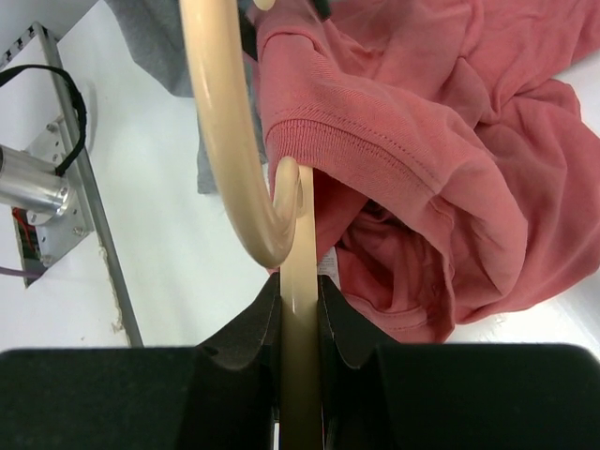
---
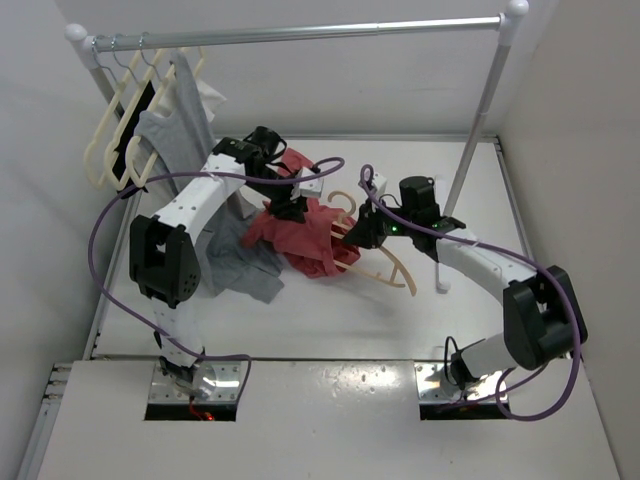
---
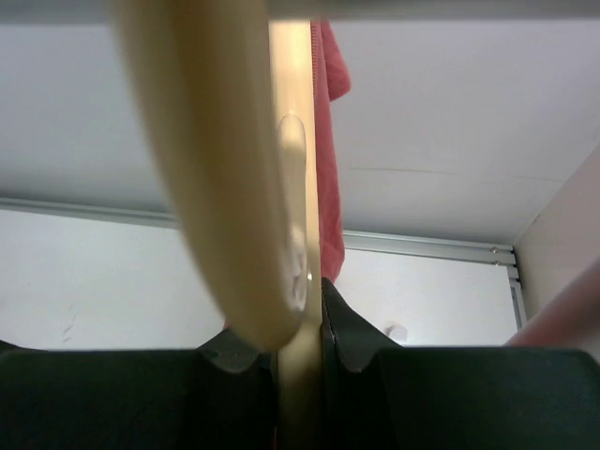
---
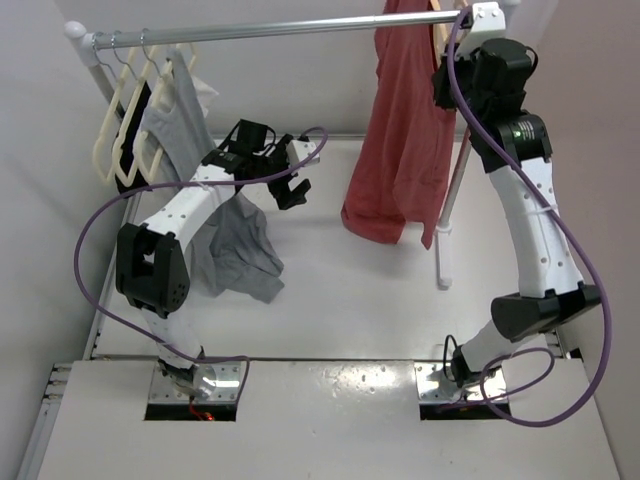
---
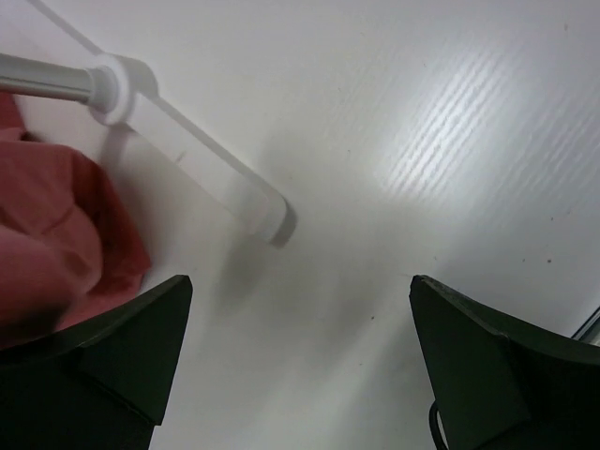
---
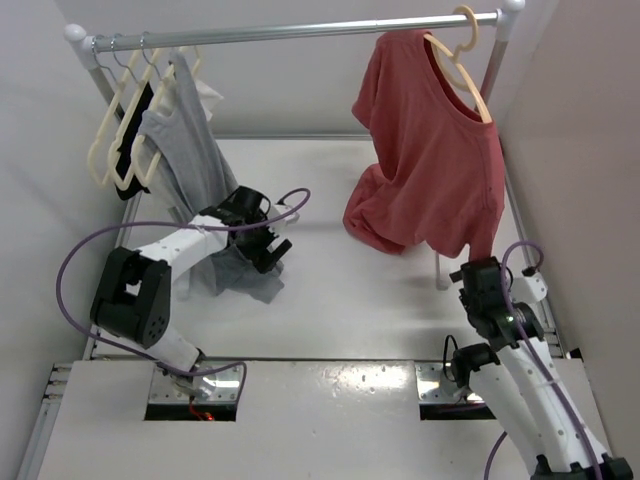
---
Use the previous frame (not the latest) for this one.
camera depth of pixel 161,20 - 0.289 m
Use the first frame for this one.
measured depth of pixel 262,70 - 0.147 m
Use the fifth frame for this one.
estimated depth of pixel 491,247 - 0.215 m
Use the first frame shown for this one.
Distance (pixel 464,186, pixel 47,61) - 0.653 m
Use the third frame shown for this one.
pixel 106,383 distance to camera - 0.032 m
